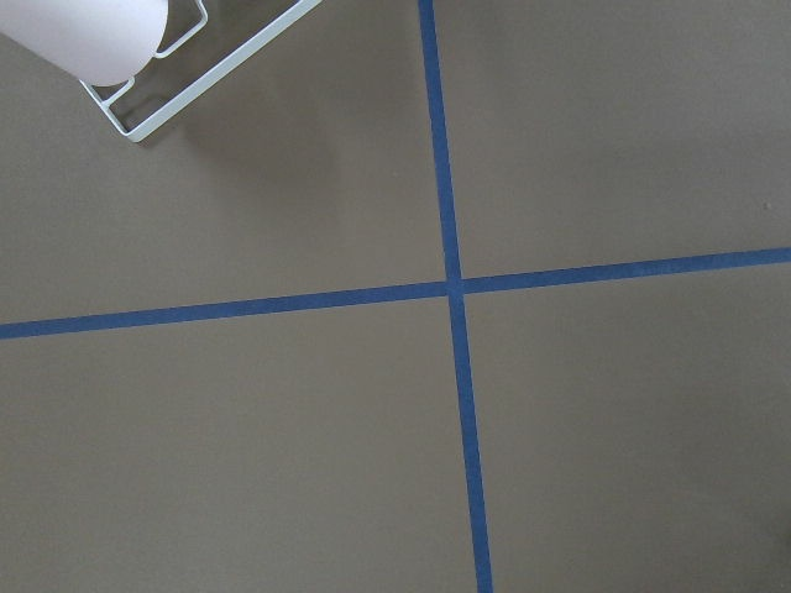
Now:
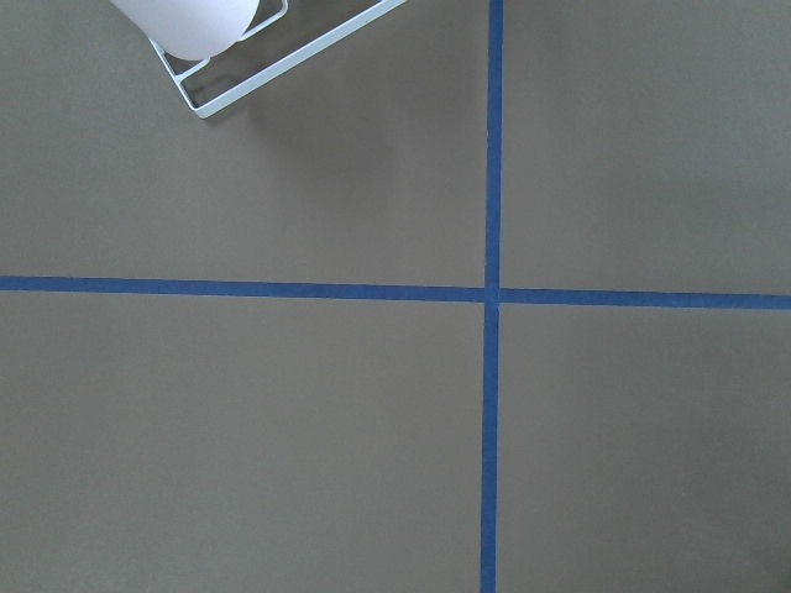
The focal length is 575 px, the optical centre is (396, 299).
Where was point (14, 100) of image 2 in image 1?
out of view
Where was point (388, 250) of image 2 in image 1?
[343, 254]
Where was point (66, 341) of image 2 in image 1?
[27, 389]
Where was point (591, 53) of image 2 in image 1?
[526, 26]
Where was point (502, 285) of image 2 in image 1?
[464, 276]
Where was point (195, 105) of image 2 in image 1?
[127, 129]
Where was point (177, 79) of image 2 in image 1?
[104, 105]
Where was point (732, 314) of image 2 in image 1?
[700, 276]
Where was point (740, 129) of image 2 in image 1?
[688, 85]
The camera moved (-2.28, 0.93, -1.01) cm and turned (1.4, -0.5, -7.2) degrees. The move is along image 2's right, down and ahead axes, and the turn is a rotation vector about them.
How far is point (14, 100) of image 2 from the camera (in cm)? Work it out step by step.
In image 1: out of view, so can't triangulate
Depth ≈ 41.1 cm
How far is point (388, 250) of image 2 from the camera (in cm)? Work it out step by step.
In image 1: (343, 254)
Lens distortion: small
Without the rotation = (343, 254) rotated by (-1.4, 0.5, 7.2) degrees = (353, 262)
Disparity in x = 353 - 388 = -35 px
Pixels from centre = 353 - 396 = -43 px
Depth = (focal length * move right - pixels from centre * move ahead) / disparity = (575 * (-2.28) - (-43) * (-1.01)) / (-35) = (-1311 - 43.43) / (-35) = -1354.43 / (-35) = 38.7 cm
